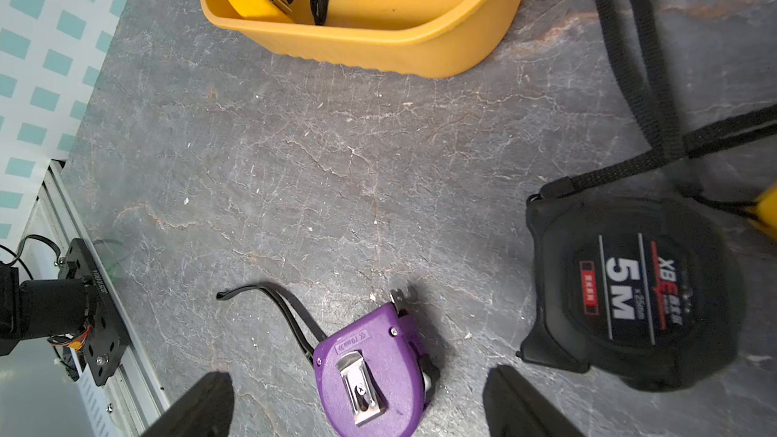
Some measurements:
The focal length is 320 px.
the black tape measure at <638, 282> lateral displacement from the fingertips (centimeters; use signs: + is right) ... 10.4
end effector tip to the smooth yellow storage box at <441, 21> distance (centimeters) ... 15.2
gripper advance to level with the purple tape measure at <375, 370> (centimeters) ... 6.2
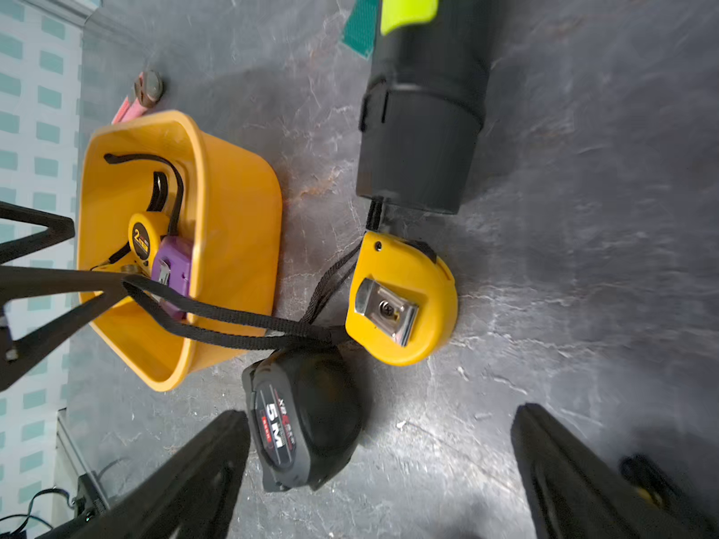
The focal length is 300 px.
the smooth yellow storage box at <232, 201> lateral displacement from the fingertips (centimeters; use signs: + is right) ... -9.0
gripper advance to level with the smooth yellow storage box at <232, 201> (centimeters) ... 11.4
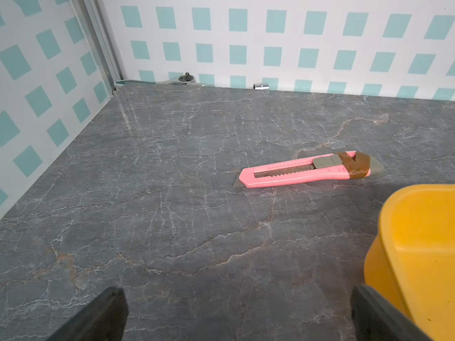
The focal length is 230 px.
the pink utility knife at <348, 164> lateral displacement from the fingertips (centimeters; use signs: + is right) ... 12.7
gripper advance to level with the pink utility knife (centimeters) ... 17.0
